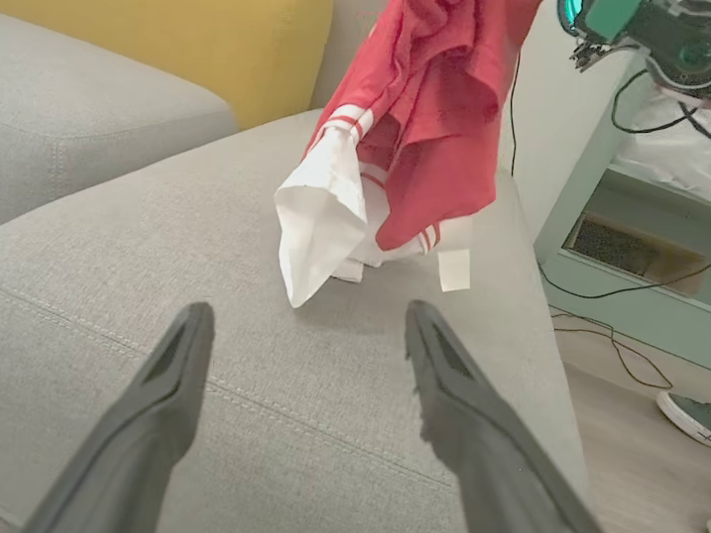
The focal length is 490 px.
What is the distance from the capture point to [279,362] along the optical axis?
35.0 centimetres

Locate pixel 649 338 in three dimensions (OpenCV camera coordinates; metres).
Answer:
(0.833, 0.204, 1.434)

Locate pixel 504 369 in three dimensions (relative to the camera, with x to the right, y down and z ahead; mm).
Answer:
(122, 84, 412)

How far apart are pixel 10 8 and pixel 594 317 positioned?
1789mm

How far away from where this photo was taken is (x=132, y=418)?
0.077 meters

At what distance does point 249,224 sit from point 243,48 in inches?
28.61

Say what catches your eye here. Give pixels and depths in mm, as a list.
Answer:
- grey-green seat (284, 432): 325 mm
- pale green cabinet (641, 274): 1438 mm

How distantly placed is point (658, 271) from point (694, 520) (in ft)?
2.492

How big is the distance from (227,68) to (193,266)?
81.2 centimetres

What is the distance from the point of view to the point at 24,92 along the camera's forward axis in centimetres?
66.1

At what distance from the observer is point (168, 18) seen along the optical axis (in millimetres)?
1054

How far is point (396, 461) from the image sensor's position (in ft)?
1.079

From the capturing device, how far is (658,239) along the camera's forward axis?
1.396 meters

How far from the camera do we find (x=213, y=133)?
3.142 ft

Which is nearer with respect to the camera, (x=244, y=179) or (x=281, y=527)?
(x=281, y=527)

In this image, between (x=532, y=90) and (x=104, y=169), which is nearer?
(x=104, y=169)

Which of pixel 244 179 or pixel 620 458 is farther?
pixel 620 458

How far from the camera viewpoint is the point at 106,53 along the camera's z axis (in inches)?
39.36
